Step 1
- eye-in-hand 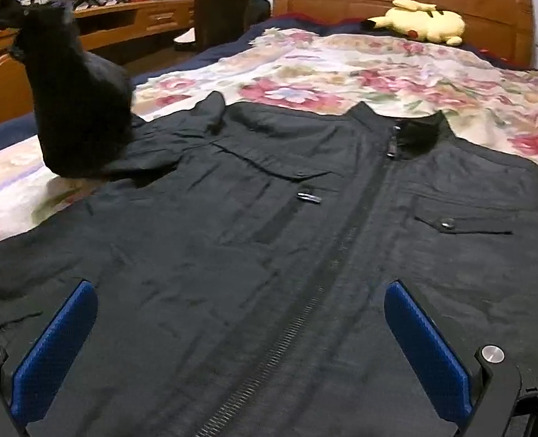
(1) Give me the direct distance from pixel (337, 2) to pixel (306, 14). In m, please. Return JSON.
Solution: {"result_m": 0.19}
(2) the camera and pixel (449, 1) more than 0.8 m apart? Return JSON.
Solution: {"result": true}
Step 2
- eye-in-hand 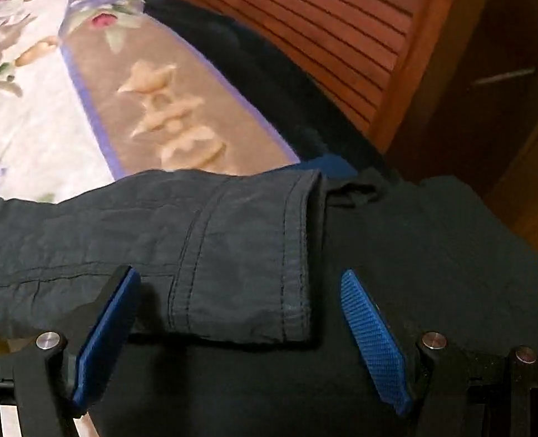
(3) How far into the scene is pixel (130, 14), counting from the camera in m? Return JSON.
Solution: {"result_m": 0.47}
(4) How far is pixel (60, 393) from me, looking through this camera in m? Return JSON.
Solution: {"result_m": 0.06}
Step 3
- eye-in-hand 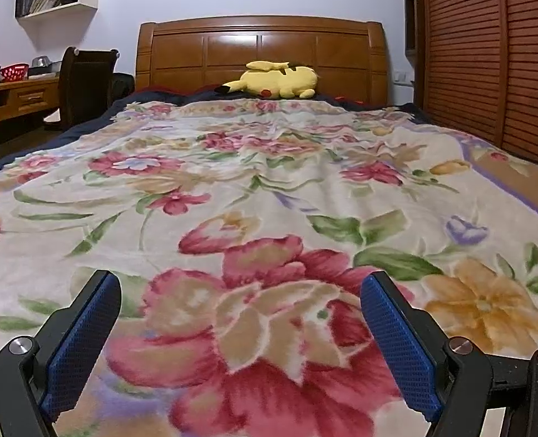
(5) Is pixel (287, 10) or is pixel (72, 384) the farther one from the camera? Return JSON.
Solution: {"result": "pixel (287, 10)"}
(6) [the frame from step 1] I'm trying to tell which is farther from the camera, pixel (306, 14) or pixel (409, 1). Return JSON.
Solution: {"result": "pixel (306, 14)"}
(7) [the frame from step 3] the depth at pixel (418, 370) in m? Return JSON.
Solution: {"result_m": 0.08}
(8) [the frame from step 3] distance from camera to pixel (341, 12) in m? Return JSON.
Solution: {"result_m": 1.69}
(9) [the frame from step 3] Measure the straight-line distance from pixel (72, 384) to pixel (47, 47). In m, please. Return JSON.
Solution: {"result_m": 2.45}
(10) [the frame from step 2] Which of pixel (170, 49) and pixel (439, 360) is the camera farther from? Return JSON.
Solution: {"result": "pixel (170, 49)"}
